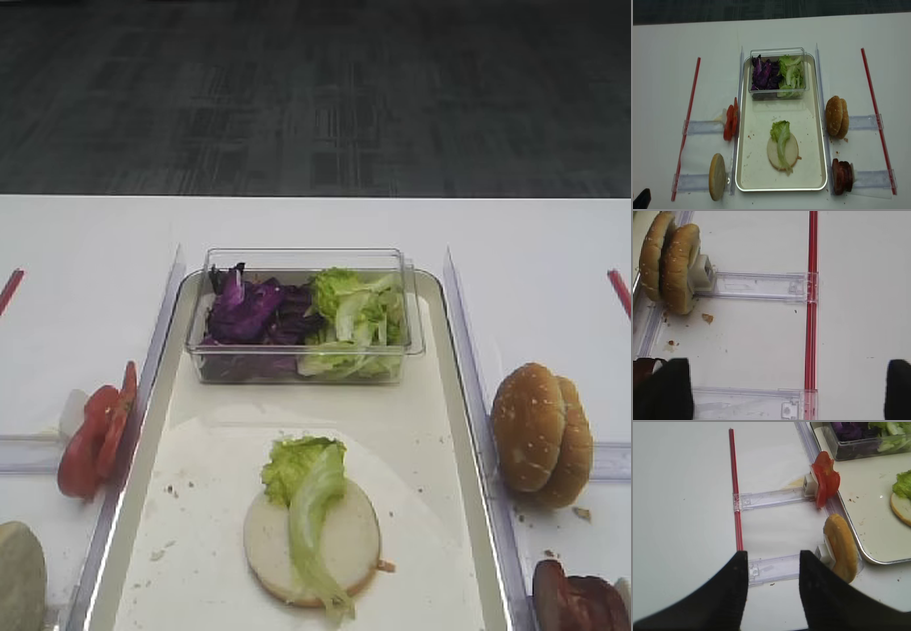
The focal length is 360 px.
Measure how far the red strip located at [811, 306] is from the gripper's fingertips. I need it in m. Answer in JSON.
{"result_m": 0.272}
State the distance between the gripper fingertips and the sesame buns located at [670, 268]. I need it in m. Answer in JSON.
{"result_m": 0.239}
